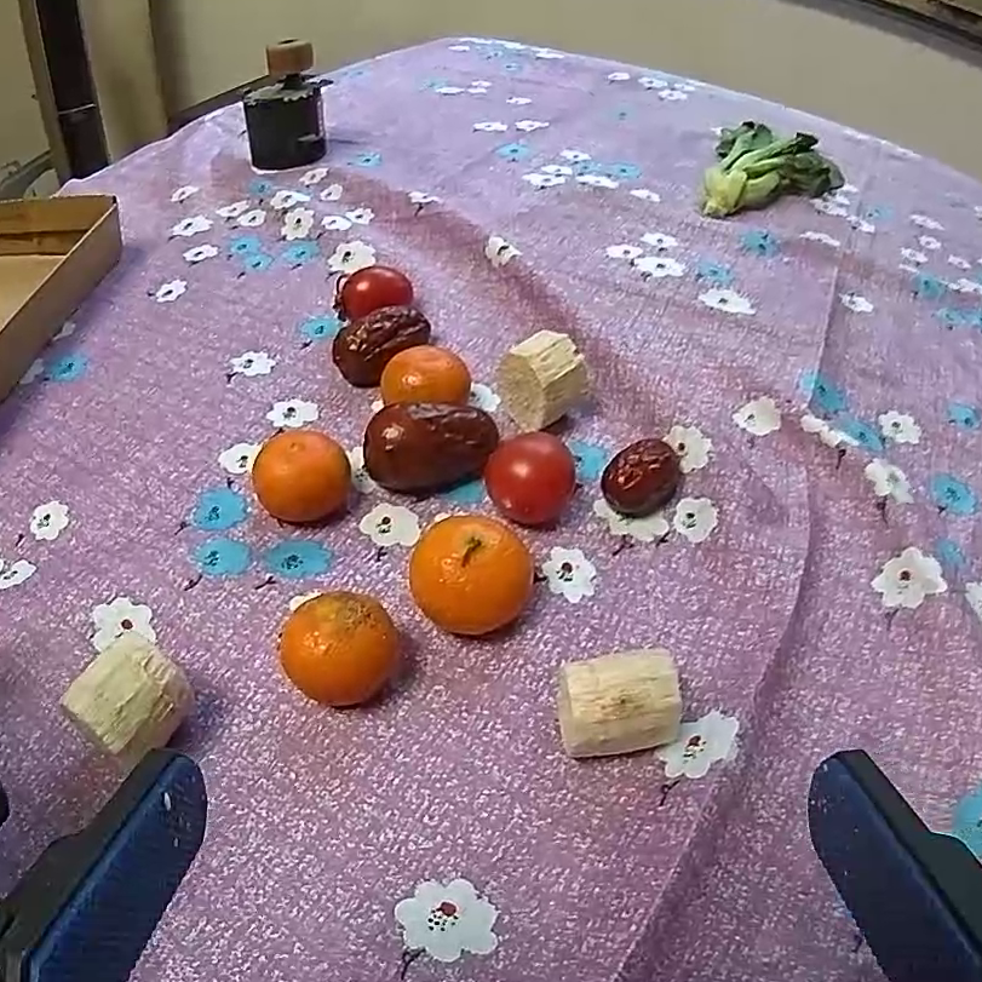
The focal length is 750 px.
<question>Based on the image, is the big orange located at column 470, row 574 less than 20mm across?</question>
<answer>no</answer>
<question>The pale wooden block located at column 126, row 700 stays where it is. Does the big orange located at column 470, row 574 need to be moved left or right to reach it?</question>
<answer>left</answer>
